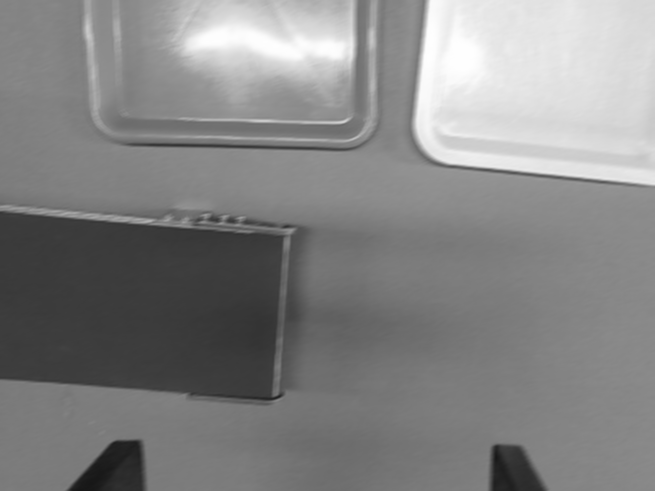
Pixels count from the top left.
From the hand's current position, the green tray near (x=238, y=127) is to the left.
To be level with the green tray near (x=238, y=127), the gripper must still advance 39.0 cm.
